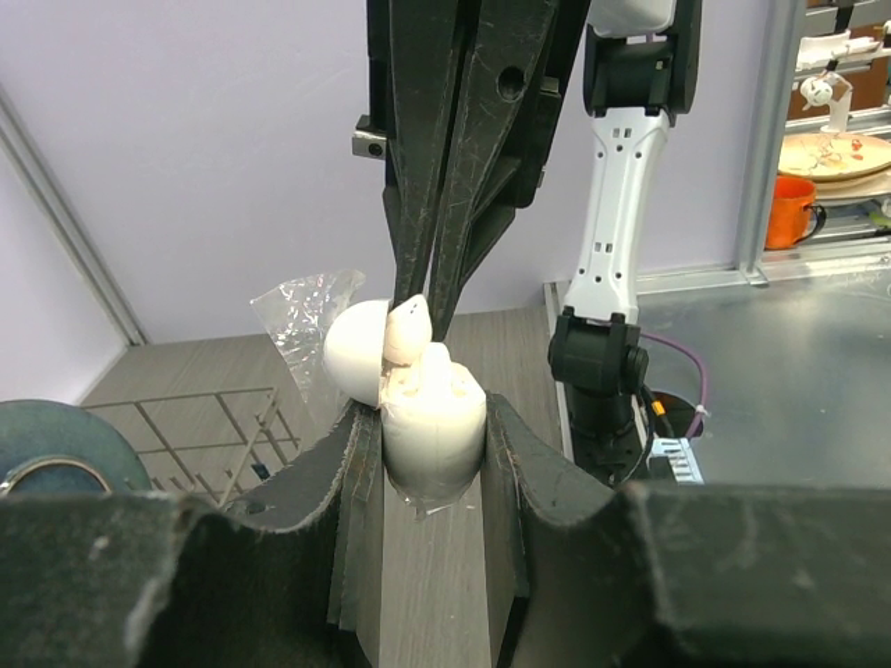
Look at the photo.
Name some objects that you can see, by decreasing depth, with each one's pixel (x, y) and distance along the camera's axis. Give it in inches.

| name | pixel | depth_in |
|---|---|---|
| beige plate | [824, 157] | 36.2 |
| beige plate | [858, 185] | 34.1 |
| orange mug | [794, 199] | 30.4 |

